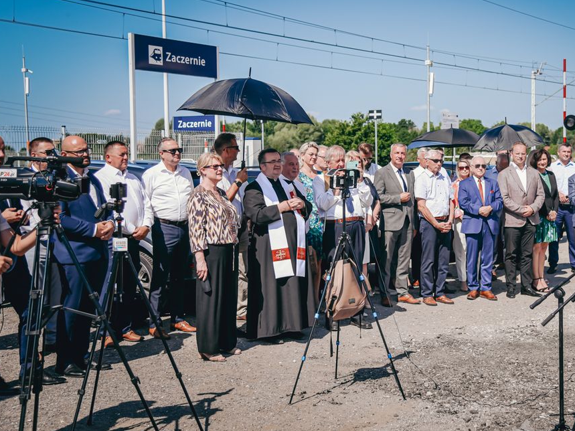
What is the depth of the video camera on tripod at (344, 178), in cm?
564.5
